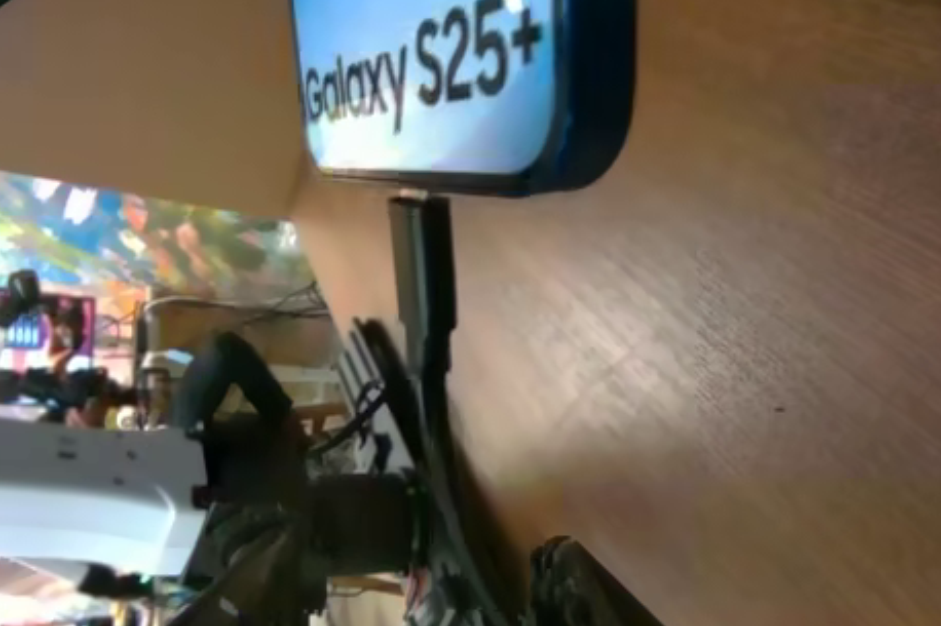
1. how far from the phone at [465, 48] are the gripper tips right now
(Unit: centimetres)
6.8
